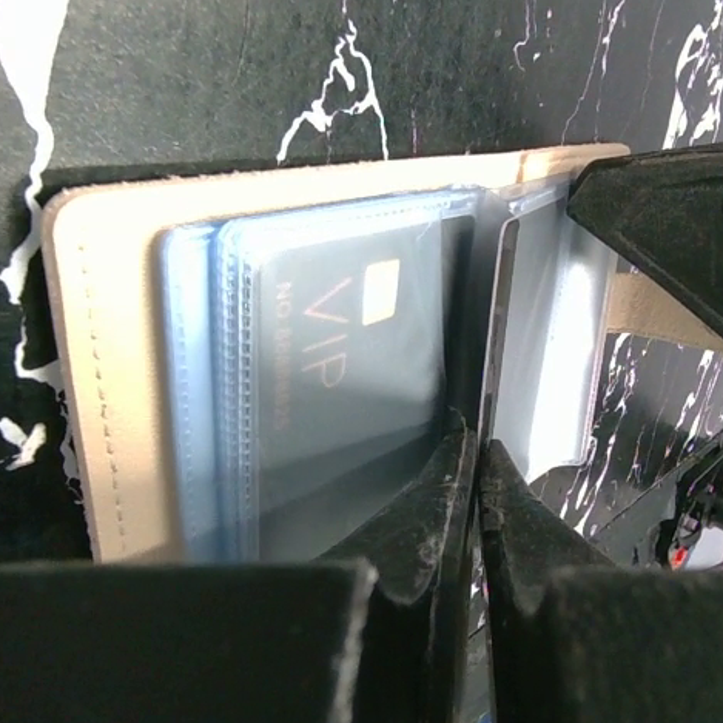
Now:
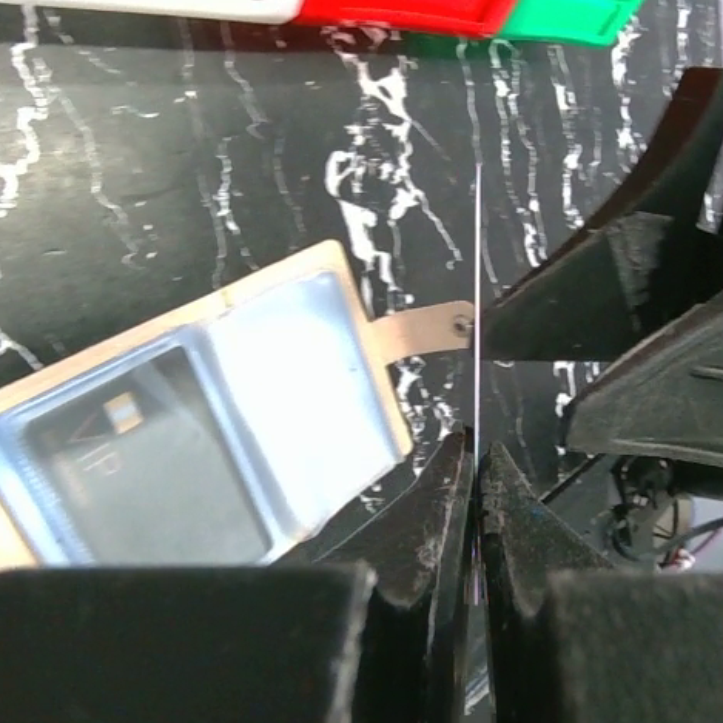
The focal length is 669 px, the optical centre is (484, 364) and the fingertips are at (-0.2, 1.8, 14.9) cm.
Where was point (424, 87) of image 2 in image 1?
out of view
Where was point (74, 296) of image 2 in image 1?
[455, 70]
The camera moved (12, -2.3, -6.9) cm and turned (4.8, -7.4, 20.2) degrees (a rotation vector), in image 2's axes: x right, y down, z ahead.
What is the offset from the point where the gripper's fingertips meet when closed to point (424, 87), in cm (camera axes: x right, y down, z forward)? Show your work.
Match in image 1: out of view, so can't triangulate
Depth ≈ 32.5 cm
Right of the camera = (x - centre x) · depth / focal length = (424 - 484) · 32.5 / 669 = -2.9 cm
Down from the camera = (y - centre y) · depth / focal length = (87 - 364) · 32.5 / 669 = -13.5 cm
From the fingertips = (right, down, depth) - fingertips = (-2.9, -13.5, 32.5) - (-0.2, 1.8, 14.9) = (-2.7, -15.3, 17.6) cm
Is that point where the fingertips would close? no
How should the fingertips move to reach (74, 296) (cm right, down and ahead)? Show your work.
Match in image 1: (455, 70)
Lens distortion: small
Without the rotation = (455, 70) rotated by (-4.8, 7.4, -20.2) degrees = (453, 147)
Parallax in x = 453 - 74 = 379 px
Pixels from centre = 453 - 484 = -31 px
Depth = (focal length · move right - pixels from centre · move ahead) / parallax = (669 · 12 - (-31) · (-6.9)) / 379 = (8028 - 213.9) / 379 = 7814.1 / 379 = 20.6 cm
Right of the camera ≈ -12.8 cm
Down from the camera ≈ -2.1 cm
From the fingertips = (right, down, depth) - fingertips = (-12.8, -2.1, 20.6) - (-0.2, 1.8, 14.9) = (-12.6, -3.9, 5.7) cm
Is that point where the fingertips would close? no
